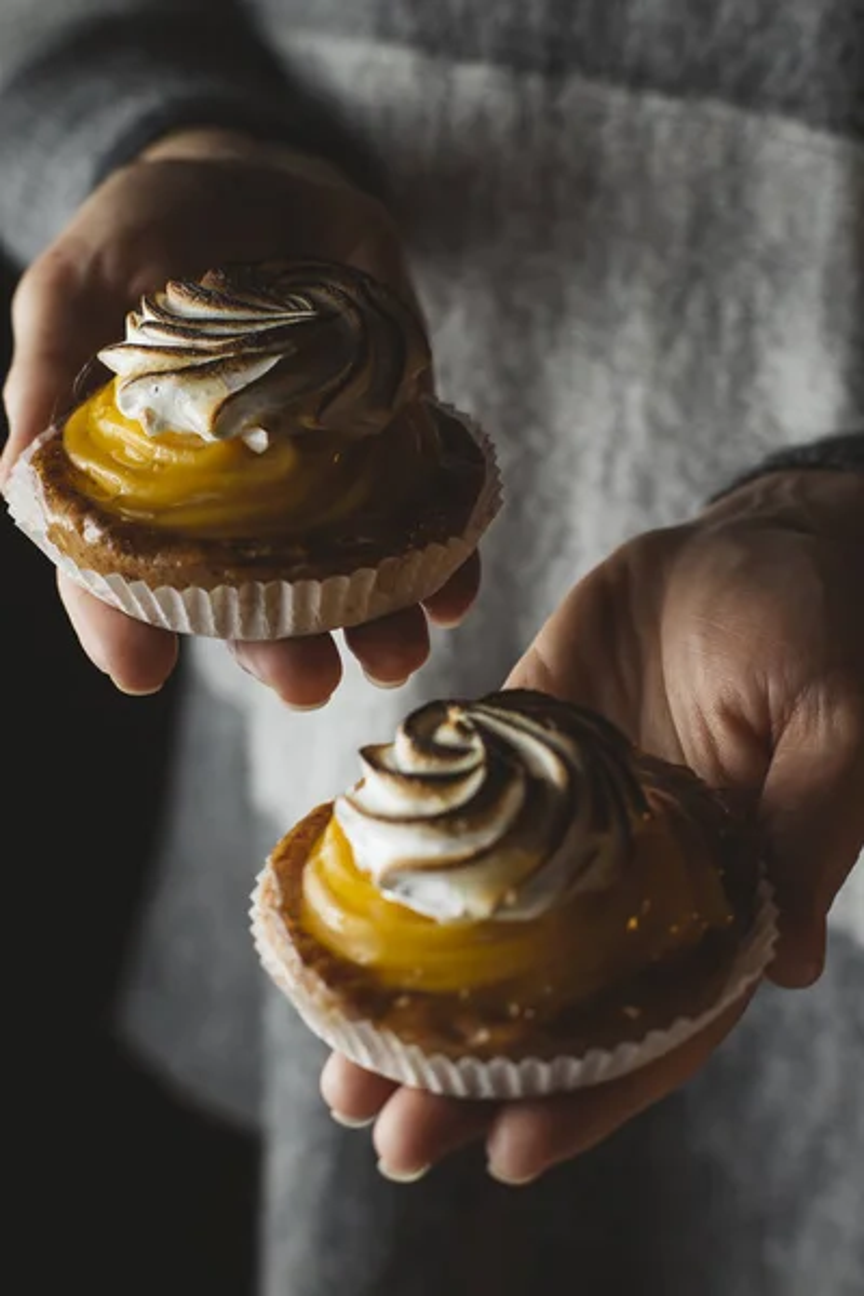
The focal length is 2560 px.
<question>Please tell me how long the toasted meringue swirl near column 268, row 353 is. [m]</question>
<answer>0.059 meters.</answer>
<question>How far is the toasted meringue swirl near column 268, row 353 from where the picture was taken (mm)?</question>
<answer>461 millimeters.</answer>
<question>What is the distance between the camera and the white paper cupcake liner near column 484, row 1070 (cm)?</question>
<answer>39.9 centimeters.</answer>
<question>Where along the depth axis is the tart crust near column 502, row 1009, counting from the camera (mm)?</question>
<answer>403 millimeters.</answer>
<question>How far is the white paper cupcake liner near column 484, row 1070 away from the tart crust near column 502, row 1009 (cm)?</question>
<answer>1.0 centimeters.</answer>
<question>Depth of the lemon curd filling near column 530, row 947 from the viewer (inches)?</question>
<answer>16.0 inches.</answer>
